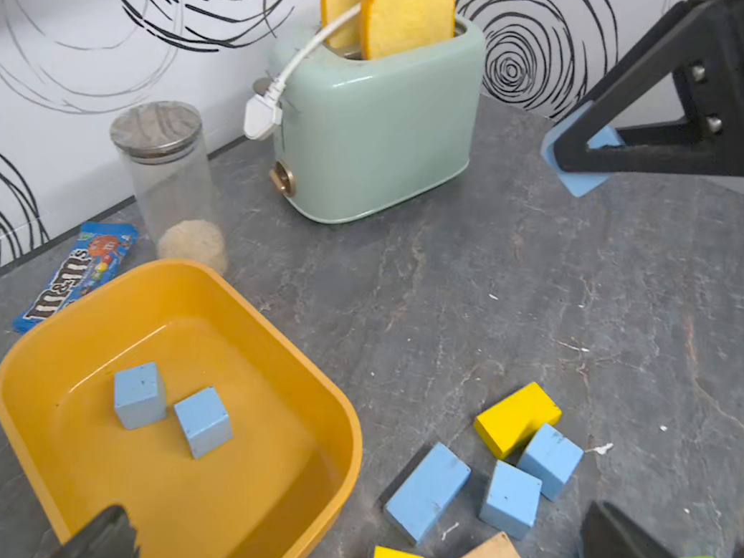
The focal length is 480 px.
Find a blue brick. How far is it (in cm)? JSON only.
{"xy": [512, 496], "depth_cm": 31.0}
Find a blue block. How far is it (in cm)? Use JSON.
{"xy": [430, 487], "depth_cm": 32.8}
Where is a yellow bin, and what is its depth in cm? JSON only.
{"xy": [229, 514], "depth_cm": 32.5}
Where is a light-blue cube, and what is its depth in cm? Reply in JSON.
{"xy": [201, 412], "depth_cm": 34.2}
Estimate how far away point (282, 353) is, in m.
0.351
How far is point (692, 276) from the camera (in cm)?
48.9
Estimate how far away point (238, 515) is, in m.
0.326
